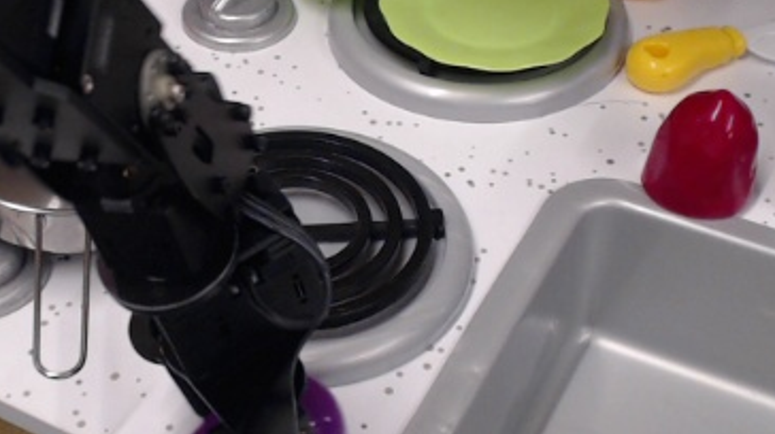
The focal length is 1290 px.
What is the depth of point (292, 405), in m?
0.382
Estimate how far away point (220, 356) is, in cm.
37.2
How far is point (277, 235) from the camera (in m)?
0.347
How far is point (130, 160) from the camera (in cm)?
32.2
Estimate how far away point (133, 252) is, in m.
0.335
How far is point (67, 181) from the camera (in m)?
0.322
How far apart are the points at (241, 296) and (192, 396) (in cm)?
9.4
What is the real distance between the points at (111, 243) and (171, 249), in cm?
1.7
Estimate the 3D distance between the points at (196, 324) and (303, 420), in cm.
4.7
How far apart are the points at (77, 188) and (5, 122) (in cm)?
2.7
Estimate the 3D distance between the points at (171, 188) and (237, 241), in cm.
3.8
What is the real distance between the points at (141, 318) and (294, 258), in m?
0.074
